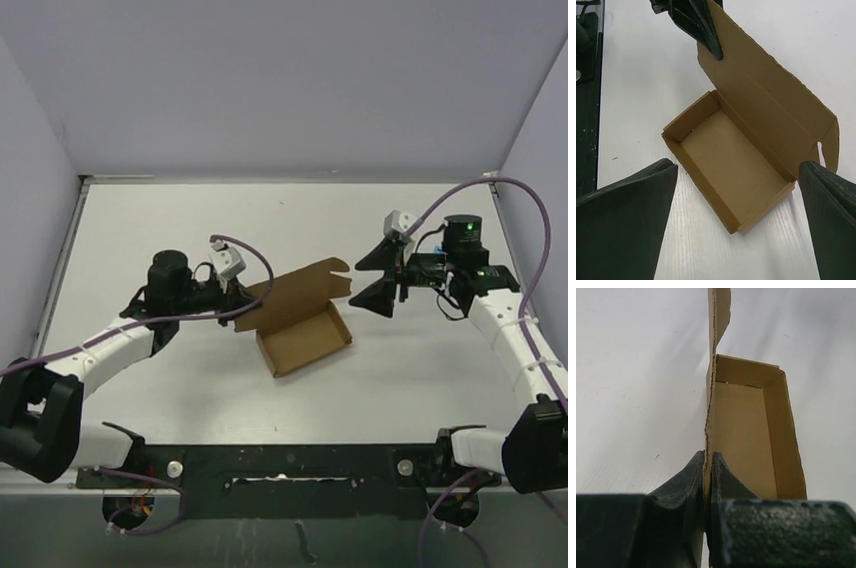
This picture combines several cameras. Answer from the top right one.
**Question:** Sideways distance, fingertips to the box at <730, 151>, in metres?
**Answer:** 0.020m to the left.

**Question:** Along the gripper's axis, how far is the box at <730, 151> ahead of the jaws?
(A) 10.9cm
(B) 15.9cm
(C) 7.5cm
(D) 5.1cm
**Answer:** B

